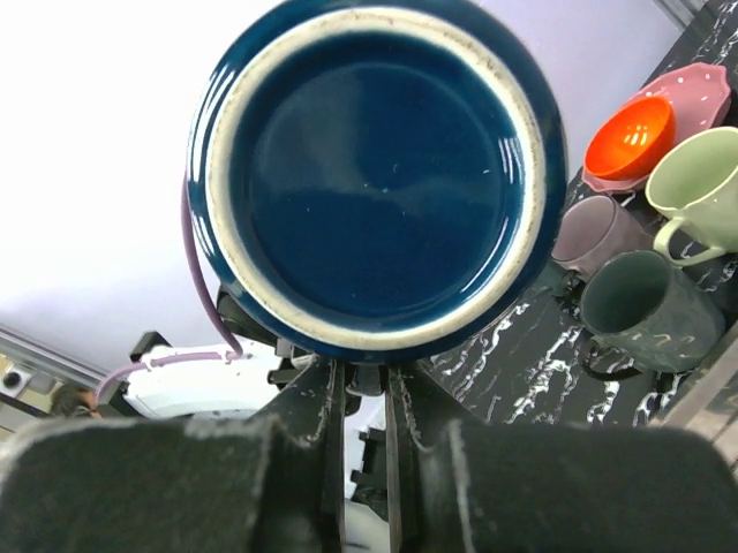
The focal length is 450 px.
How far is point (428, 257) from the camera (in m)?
0.103
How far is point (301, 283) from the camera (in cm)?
10.3
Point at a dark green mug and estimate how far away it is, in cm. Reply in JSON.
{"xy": [652, 322], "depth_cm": 36.6}
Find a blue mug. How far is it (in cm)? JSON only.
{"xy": [377, 152], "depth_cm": 9.9}
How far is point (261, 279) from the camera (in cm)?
9.6
